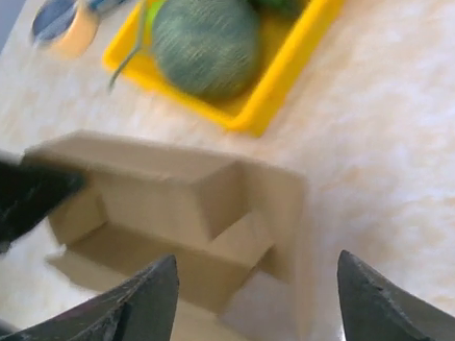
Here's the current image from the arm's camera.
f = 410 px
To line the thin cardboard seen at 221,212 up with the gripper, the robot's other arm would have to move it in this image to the right.
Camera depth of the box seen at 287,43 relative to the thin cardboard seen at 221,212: farther.
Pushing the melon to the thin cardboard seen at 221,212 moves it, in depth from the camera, closer
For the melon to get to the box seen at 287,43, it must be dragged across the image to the right.
